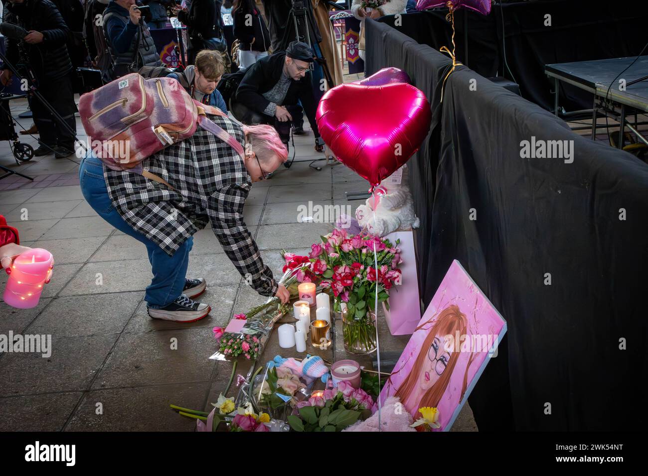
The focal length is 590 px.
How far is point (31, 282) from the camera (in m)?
2.145
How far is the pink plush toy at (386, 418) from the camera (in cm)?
242.4
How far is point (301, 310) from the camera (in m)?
3.580
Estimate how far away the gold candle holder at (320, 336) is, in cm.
339.3
